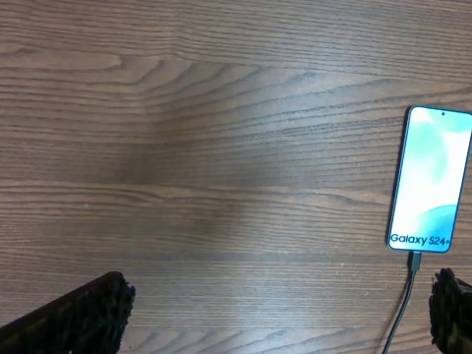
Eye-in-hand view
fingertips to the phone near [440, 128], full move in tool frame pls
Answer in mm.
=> Right 164 mm, down 29 mm, forward 255 mm
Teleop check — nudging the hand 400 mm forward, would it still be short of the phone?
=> No
